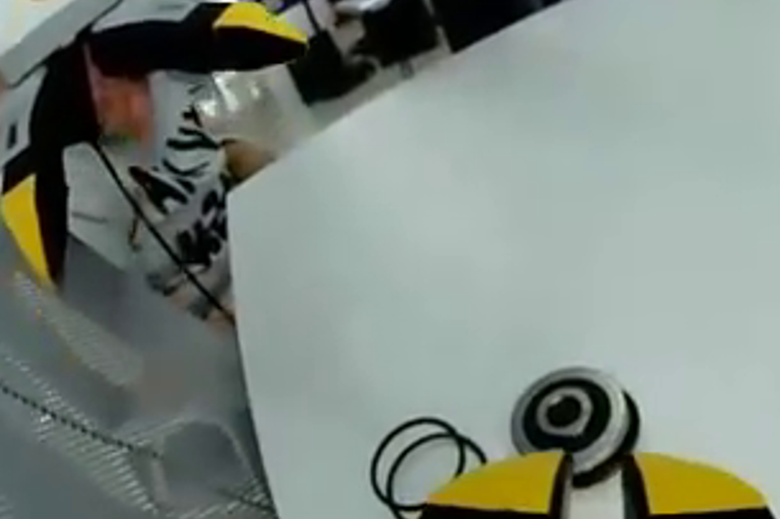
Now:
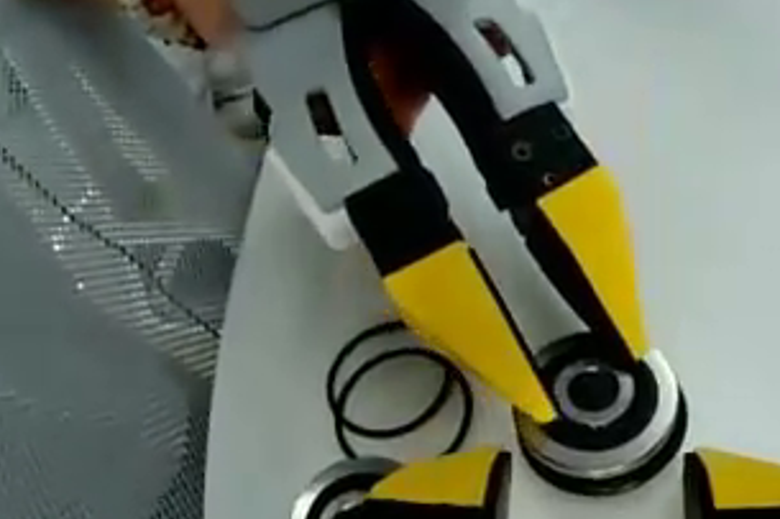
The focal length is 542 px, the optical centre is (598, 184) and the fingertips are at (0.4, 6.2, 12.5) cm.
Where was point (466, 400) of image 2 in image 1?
[479, 456]
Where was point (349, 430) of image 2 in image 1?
[403, 511]
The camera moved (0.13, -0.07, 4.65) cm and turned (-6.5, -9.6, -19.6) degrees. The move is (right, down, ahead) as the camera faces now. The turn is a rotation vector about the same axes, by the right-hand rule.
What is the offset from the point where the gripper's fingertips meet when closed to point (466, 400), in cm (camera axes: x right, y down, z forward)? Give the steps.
Same point in image 1: (479, 456)
Lens distortion: too large to triangulate
Estimated depth: about 14.6 cm
Right of the camera: about -3.9 cm
Down from the camera: about 6.3 cm
From the fingertips = (right, down, depth) - fingertips = (-3.9, 6.3, 14.6) - (0.4, 6.2, 12.5) = (-4.3, 0.1, 2.1) cm
Is that point where the fingertips would close? no
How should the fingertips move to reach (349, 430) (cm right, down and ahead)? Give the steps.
Same point in image 1: (403, 511)
Lens distortion: too large to triangulate
Estimated depth: about 13.8 cm
Right of the camera: about -7.5 cm
Down from the camera: about 7.4 cm
From the fingertips = (right, down, depth) - fingertips = (-7.5, 7.4, 13.8) - (0.4, 6.2, 12.5) = (-7.9, 1.2, 1.3) cm
Is that point where the fingertips would close? no
